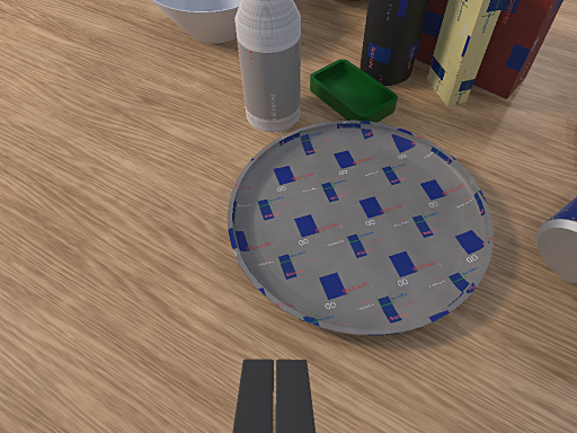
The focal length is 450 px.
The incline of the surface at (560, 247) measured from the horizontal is 90 degrees.
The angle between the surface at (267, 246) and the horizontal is 0 degrees.
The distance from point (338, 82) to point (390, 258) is 20.7 centimetres.
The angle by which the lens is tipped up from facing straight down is 36 degrees.
